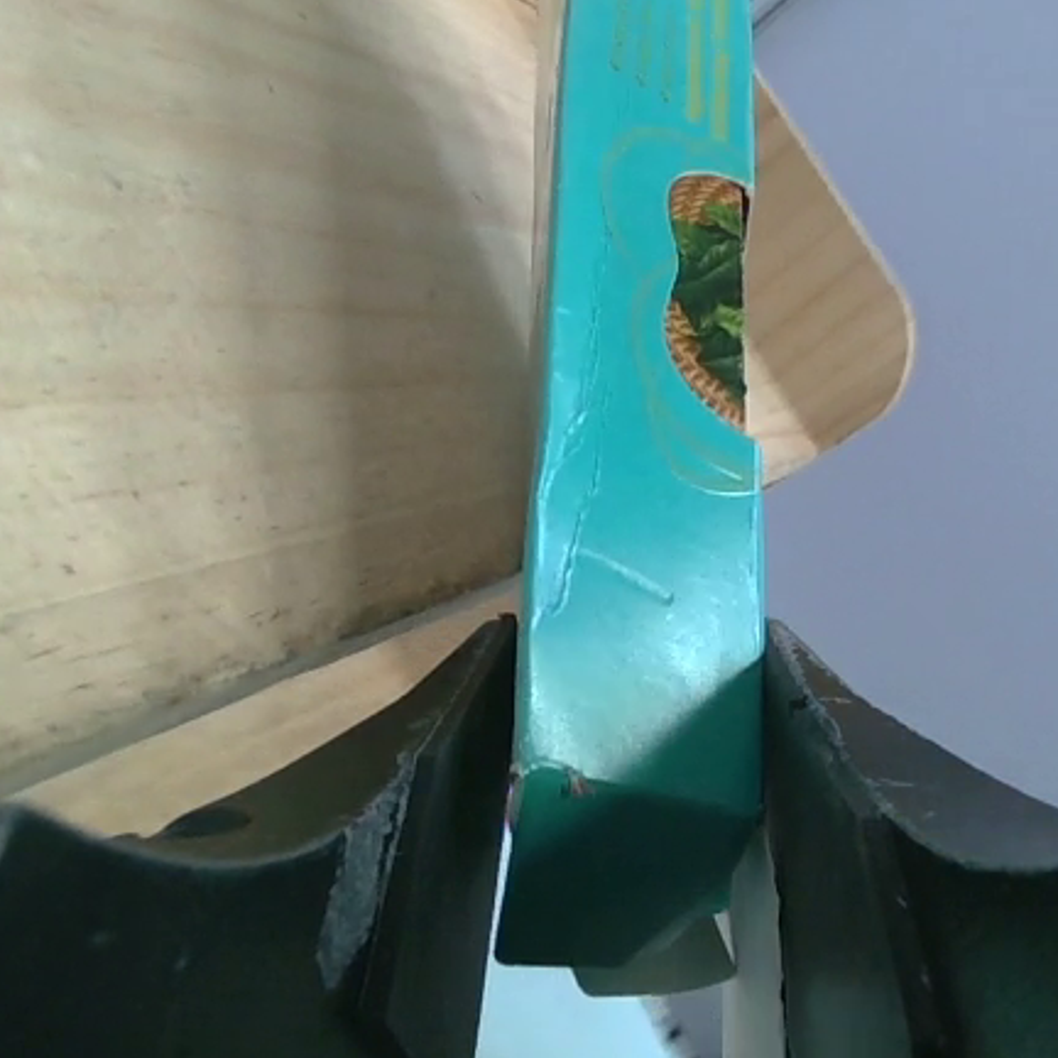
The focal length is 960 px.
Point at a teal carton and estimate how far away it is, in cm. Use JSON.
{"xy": [640, 677], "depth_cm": 11.4}
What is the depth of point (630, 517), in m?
0.122
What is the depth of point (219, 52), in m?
0.161
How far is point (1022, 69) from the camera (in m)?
0.635
